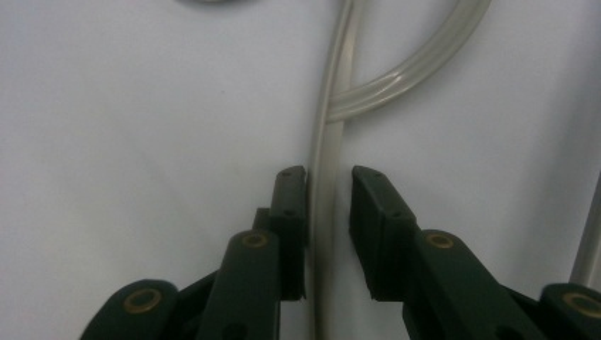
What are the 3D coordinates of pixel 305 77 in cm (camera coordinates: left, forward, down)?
(-0.2, 11.3, -3.4)

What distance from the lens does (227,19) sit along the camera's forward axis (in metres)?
0.116

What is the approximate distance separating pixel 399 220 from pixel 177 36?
10.5cm

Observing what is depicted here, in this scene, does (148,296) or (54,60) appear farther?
(54,60)

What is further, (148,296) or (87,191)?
(87,191)

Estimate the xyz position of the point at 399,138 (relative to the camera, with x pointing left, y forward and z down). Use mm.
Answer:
(-35, 108, -12)

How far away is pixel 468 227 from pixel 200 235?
9.4cm

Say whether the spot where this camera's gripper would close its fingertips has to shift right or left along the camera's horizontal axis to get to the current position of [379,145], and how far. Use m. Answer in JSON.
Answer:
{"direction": "right", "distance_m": 0.019}

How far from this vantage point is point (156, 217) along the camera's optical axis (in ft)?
0.370

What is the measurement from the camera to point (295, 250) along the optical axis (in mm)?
72

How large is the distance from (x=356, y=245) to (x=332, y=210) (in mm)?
12

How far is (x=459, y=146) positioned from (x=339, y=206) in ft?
0.162

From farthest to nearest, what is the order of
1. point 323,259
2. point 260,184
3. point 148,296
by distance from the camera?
point 260,184 > point 323,259 > point 148,296

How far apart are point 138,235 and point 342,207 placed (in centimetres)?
7.6

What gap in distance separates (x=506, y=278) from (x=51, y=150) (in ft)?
0.562

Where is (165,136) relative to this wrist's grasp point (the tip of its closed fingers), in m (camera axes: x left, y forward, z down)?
(0.059, 0.002, -0.021)

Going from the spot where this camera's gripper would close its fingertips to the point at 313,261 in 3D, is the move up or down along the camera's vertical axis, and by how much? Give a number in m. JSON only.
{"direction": "down", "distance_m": 0.018}

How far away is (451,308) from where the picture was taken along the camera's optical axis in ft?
0.168

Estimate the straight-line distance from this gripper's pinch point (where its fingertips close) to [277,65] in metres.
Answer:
0.050

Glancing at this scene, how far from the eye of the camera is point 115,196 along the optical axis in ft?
0.376

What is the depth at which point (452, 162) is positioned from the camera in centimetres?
10.6

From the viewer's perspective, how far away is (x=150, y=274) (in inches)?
4.39

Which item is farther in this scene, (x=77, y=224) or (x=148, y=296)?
(x=77, y=224)

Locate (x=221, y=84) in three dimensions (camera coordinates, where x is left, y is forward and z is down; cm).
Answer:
(2.9, 11.5, -3.2)

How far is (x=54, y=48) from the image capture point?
120mm

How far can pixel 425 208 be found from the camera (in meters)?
0.106

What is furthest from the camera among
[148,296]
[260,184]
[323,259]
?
[260,184]
